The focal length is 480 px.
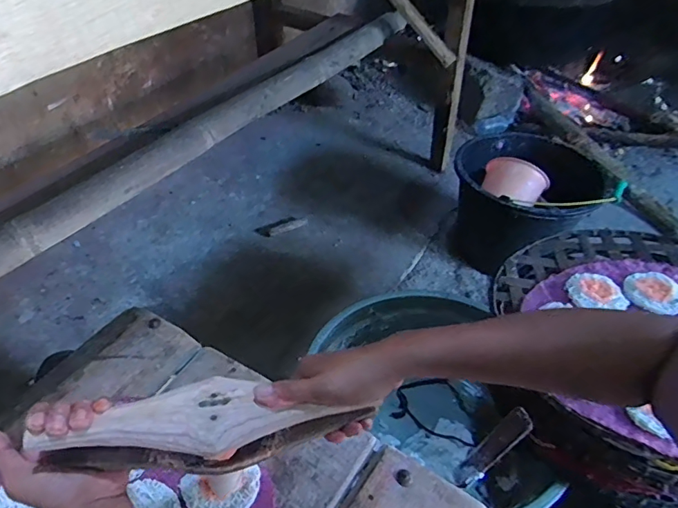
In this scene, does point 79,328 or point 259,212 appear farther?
point 259,212

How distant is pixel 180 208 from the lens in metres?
1.346

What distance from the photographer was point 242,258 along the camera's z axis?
3.895ft

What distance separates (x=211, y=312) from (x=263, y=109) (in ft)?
1.494

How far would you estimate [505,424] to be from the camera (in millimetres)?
620

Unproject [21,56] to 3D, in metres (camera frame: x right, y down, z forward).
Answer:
(-0.280, -0.174, 0.408)

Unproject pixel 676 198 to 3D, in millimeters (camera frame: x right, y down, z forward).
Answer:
(953, -158, 1447)

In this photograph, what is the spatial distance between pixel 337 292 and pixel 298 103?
92.2 centimetres

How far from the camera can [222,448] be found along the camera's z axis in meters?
0.385

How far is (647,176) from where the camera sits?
156.6cm

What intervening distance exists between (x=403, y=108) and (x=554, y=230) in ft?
3.242

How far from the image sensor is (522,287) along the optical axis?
0.770 m

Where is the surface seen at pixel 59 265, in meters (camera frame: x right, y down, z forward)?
(-0.701, 0.029, 1.167)

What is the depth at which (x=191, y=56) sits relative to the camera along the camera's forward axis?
4.716ft

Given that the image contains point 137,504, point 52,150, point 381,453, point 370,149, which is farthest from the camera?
point 370,149

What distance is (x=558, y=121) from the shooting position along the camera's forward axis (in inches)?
68.84

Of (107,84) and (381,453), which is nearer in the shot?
(381,453)

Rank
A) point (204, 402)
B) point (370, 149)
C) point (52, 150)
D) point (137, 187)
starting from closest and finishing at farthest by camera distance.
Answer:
point (204, 402), point (137, 187), point (52, 150), point (370, 149)

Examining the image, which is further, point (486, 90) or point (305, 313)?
point (486, 90)

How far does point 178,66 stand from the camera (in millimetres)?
1409

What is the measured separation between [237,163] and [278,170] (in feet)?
0.482

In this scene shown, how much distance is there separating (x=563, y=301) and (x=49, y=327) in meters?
1.021

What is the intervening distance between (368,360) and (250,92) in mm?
772
